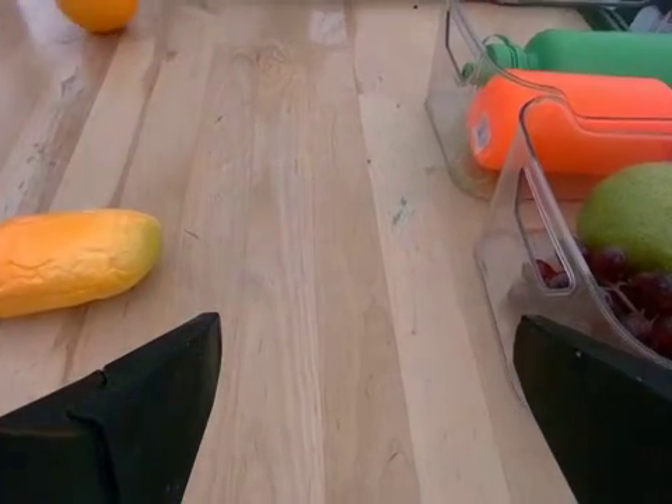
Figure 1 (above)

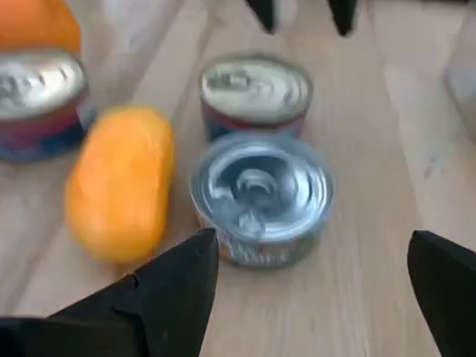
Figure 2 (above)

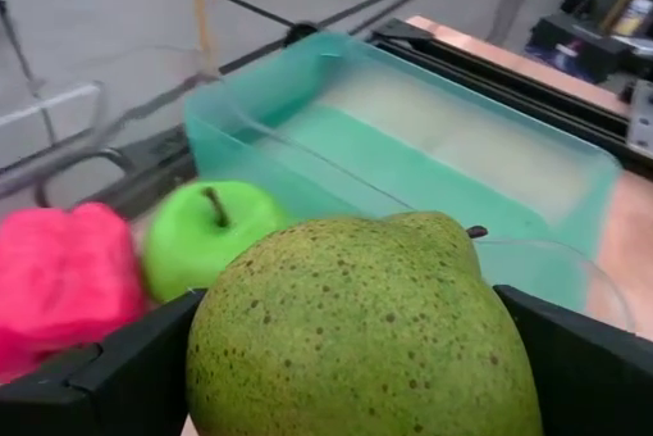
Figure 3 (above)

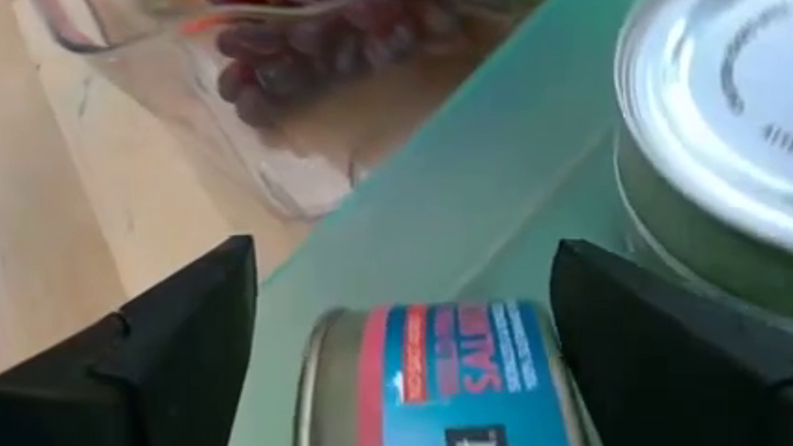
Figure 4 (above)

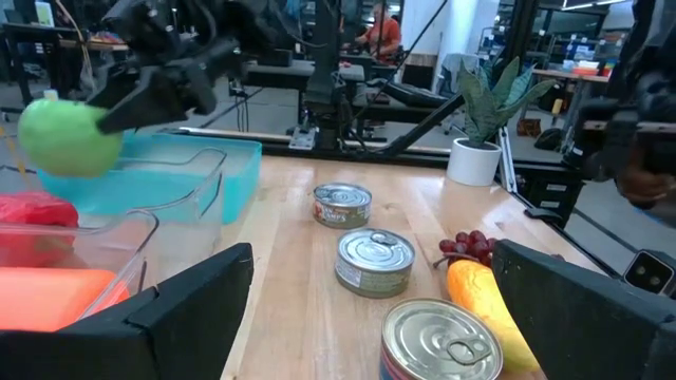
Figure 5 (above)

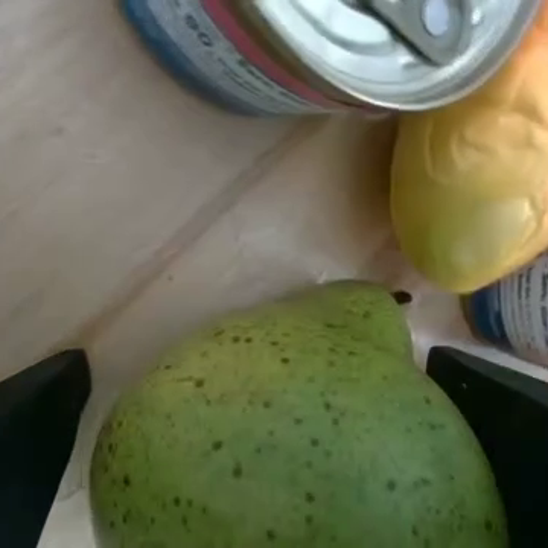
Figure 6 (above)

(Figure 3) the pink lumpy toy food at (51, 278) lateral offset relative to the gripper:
11.1cm to the left
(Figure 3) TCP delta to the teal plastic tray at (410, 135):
7.5cm to the right / 1.0cm up / 26.7cm forward
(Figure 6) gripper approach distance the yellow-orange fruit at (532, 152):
1.0cm
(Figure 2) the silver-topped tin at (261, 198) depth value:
20.7cm
